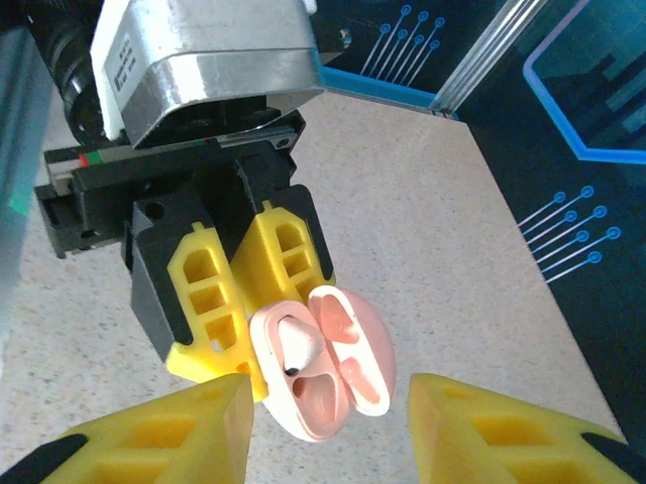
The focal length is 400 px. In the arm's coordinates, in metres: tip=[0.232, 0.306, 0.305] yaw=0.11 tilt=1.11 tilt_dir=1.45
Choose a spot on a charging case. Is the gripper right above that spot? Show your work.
Charging case: pixel (353, 370)
Where the gripper would land: (178, 479)
Error right in the picture ≈ 0.024 m
Error up in the picture ≈ 0.017 m
Picture right, in the arm's axes = (cos(yaw), sin(yaw)) = (cos(0.11), sin(0.11)) = (0.994, 0.110)
Picture up, in the arm's axes = (-sin(yaw), cos(yaw)) = (-0.110, 0.994)
Move = error right × picture right + error up × picture up = 0.024 × (0.994, 0.110) + 0.017 × (-0.110, 0.994) = (0.022, 0.020) m
Target = tip + move = (0.232, 0.306) + (0.022, 0.020) = (0.254, 0.326) m
Distance to move = √(0.022² + 0.020²) = 0.030 m
Lined up (within 0.02 m)? 0.030 ≥ 0.02, so no
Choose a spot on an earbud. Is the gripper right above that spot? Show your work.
Earbud: pixel (301, 340)
Where the gripper would land: (178, 479)
Error right in the picture ≈ 0.001 m
Error up in the picture ≈ 0.021 m
Picture right, in the arm's axes = (cos(yaw), sin(yaw)) = (cos(0.11), sin(0.11)) = (0.994, 0.110)
Picture up, in the arm's axes = (-sin(yaw), cos(yaw)) = (-0.110, 0.994)
Move = error right × picture right + error up × picture up = 0.001 × (0.994, 0.110) + 0.021 × (-0.110, 0.994) = (-0.001, 0.021) m
Target = tip + move = (0.232, 0.306) + (-0.001, 0.021) = (0.231, 0.327) m
Distance to move = √((-0.001)² + 0.021²) = 0.021 m
Lined up (within 0.02 m)? 0.021 ≥ 0.02, so no
